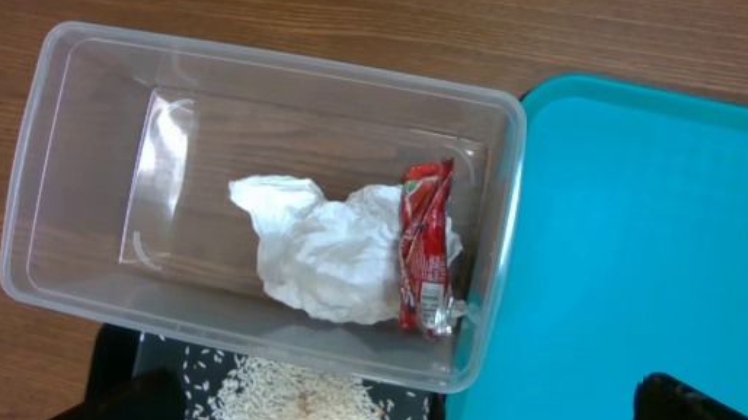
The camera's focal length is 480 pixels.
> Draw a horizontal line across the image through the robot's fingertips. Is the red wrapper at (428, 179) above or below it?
Above
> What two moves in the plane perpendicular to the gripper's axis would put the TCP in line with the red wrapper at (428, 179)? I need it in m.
Right 0.012 meters; down 0.056 meters
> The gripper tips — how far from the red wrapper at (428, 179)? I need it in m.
About 0.273 meters
